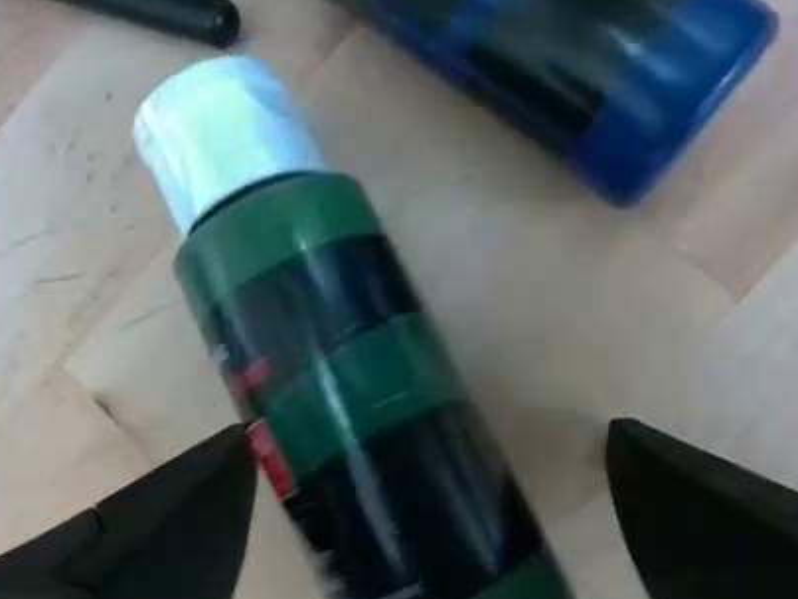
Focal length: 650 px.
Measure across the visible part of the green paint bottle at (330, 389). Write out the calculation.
Real span ≈ 3.0 cm
Edges: (250, 429), (438, 336)
Apparent span = √((438 - 250)² + (429 - 336)²) = 210 px
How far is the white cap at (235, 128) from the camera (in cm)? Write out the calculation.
Real span ≈ 2.4 cm
Edges: (152, 170), (292, 100)
Apparent span = √((292 - 152)² + (170 - 100)²) = 157 px
Depth = focal length · real span / apparent span = 650 · 2.4 / 157 = 9.9 cm
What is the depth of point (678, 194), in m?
0.110
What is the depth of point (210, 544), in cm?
8.4
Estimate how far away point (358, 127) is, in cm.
11.9
